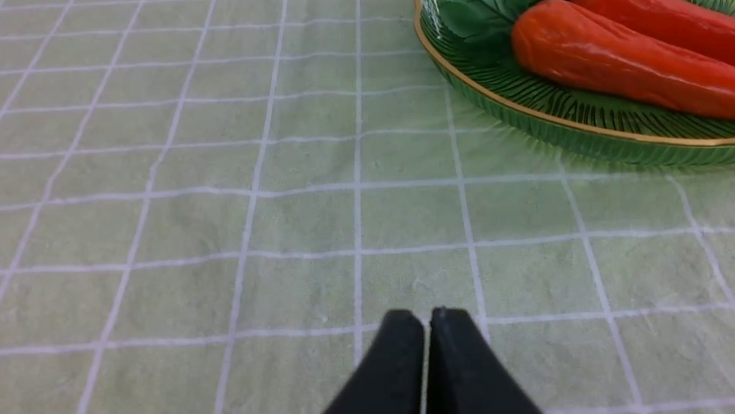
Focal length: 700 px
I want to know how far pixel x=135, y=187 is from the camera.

roughly 0.332 meters

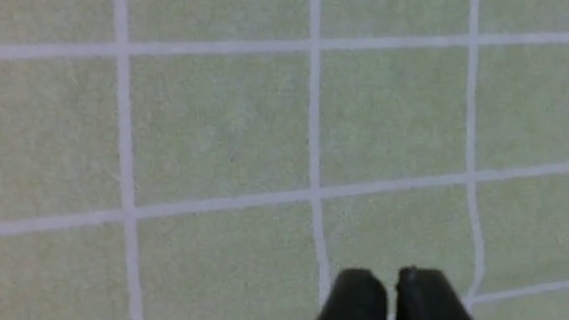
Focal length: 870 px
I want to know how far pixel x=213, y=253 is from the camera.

roughly 0.221 meters

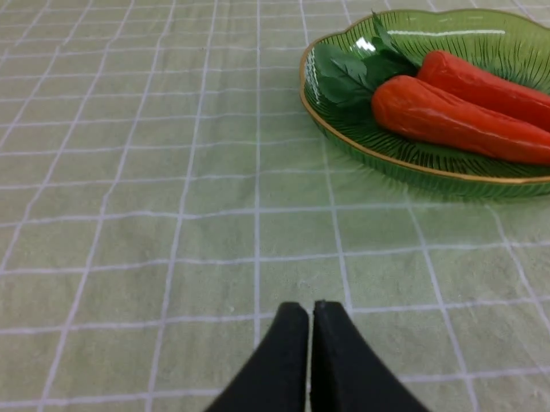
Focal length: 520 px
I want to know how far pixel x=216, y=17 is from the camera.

roughly 0.563 meters

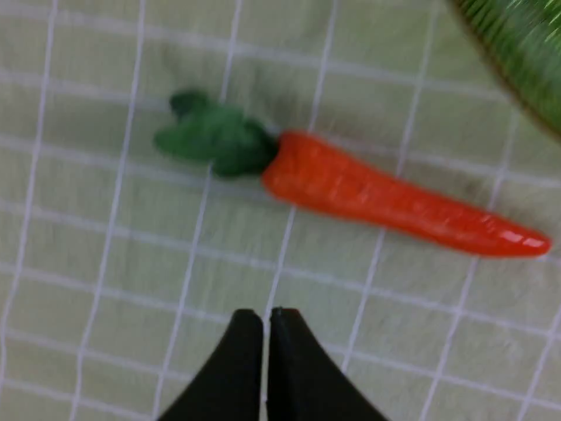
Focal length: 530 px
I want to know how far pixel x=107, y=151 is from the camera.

roughly 0.280 meters

